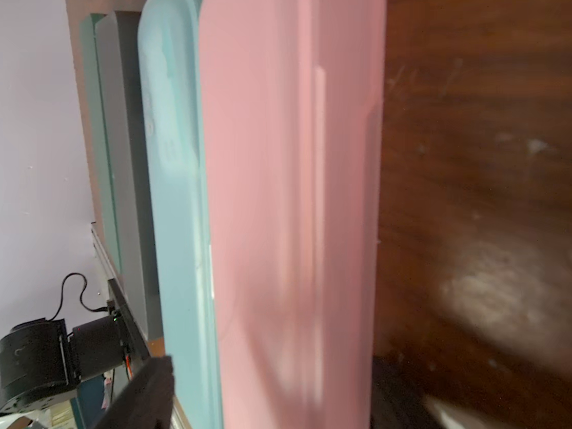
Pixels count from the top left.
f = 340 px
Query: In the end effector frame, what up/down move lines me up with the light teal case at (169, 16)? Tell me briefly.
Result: Target offset 0.08 meters up.
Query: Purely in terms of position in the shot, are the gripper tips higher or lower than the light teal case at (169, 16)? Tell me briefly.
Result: The gripper tips are lower in the shot.
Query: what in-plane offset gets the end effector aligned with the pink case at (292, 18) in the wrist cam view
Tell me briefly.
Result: Shift 0.01 meters to the right and 0.08 meters up.
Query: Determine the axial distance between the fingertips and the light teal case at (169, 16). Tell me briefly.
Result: 0.09 meters forward.
